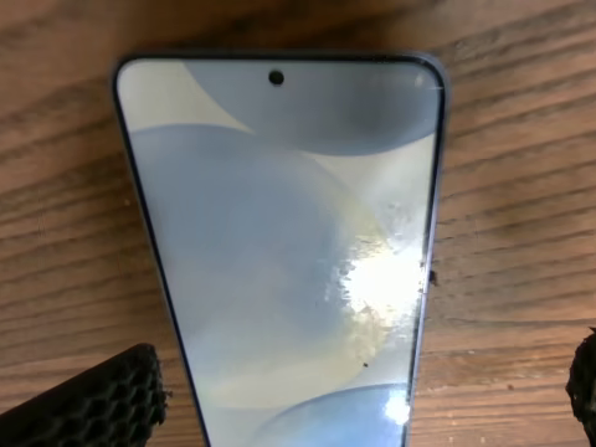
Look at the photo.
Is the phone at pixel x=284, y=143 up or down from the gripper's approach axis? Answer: up
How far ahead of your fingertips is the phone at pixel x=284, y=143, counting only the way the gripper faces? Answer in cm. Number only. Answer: 2.0
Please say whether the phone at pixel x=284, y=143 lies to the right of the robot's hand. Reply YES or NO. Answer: NO
